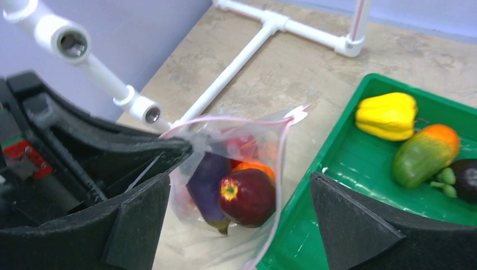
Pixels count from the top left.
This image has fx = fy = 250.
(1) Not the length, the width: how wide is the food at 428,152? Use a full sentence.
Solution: The real width of the food at 428,152 is roughly 0.061 m.
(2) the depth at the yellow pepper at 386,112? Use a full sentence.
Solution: The yellow pepper at 386,112 is at a depth of 0.382 m.
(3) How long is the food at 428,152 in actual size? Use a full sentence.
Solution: In real life, the food at 428,152 is about 0.109 m long.
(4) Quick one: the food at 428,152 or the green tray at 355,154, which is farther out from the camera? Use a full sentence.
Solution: Of the two, the green tray at 355,154 and the food at 428,152, the farther is the green tray.
